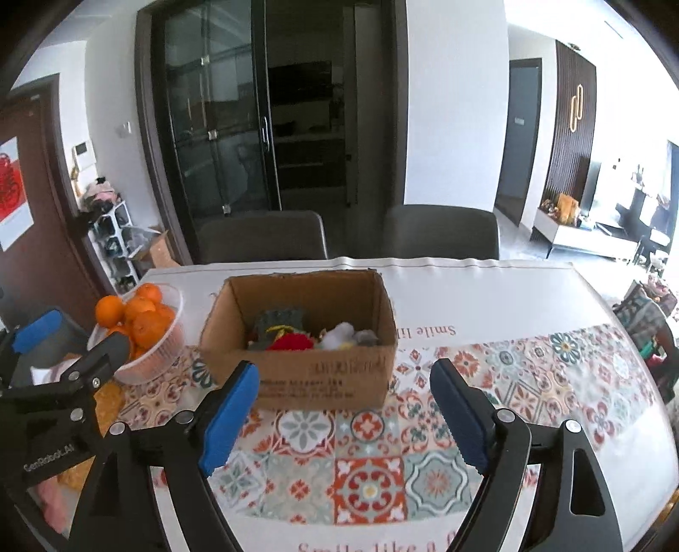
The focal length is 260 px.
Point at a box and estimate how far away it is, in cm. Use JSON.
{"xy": [352, 378], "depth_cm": 29.8}
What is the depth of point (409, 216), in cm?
68.9
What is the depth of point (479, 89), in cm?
92.3
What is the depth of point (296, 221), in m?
0.654
